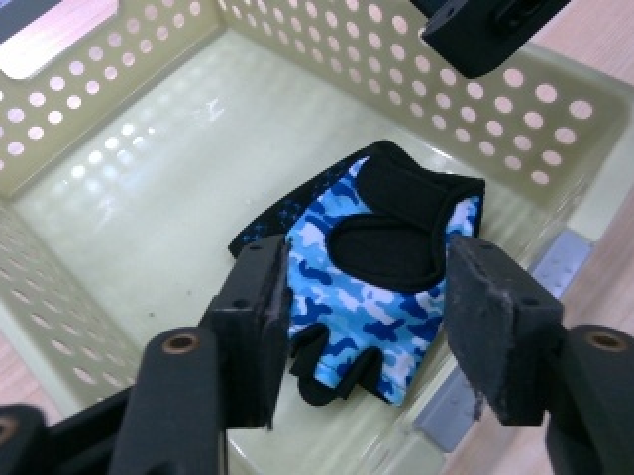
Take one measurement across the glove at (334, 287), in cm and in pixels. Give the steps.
True span: about 12.2 cm
Endpoints: (298, 376), (393, 145)
Span in the image = sqrt((393 - 298)^2 + (376 - 145)^2) = 250 px
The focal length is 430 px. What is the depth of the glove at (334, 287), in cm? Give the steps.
Distance from the camera = focal length * true span / span in the image = 430 * 12.2 / 250 = 21.0 cm
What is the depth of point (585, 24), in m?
0.276
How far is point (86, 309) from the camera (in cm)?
20.8
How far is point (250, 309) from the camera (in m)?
0.074
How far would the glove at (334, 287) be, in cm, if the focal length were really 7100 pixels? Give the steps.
Distance from the camera = focal length * true span / span in the image = 7100 * 12.2 / 250 = 346.5 cm
